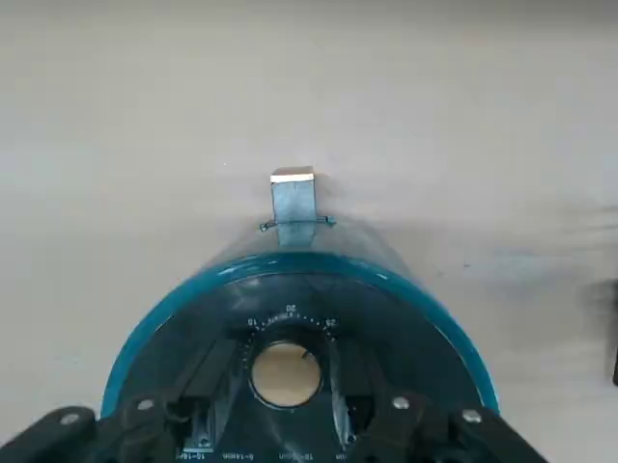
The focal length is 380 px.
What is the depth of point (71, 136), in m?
0.437
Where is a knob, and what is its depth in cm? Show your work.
Pixel: (287, 373)
Opposite edges: (285, 408), (290, 316)
Size in the image = √((290 - 285)² + (408 - 316)²) = 92 px
True size ≈ 4.1 cm
Distance from the camera = focal length · true size / size in the image = 380 · 4.1 / 92 = 16.9 cm
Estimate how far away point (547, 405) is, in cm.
45.4
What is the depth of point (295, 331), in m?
0.174
